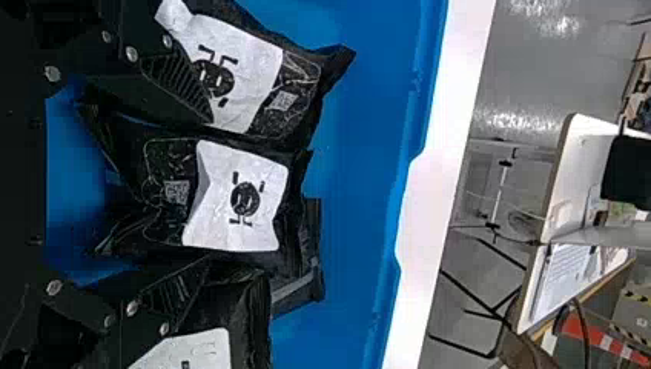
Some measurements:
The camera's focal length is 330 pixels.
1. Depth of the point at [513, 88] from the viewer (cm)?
203.2 centimetres, roughly.
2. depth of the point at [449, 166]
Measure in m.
Maybe 0.390 metres.
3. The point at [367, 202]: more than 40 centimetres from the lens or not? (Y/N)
N
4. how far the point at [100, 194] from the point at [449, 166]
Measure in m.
Roughly 0.341 metres.
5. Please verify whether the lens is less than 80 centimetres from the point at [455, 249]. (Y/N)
N
